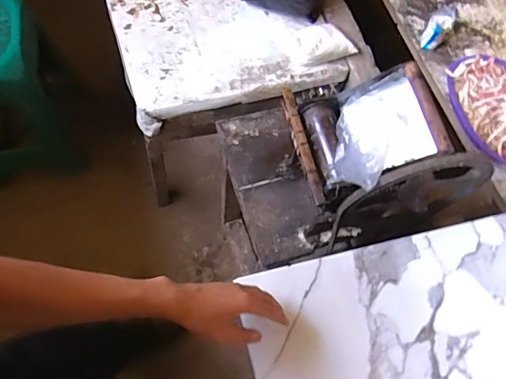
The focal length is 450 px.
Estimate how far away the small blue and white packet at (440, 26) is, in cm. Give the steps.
Edge pixels: (450, 6), (428, 51)
Actual size ≈ 13.3 cm
Apparent size = √((450 − 428)² + (51 − 6)²) = 50 px
Depth = focal length × actual size / apparent size = 450 × 13.3 / 50 = 119.7 cm
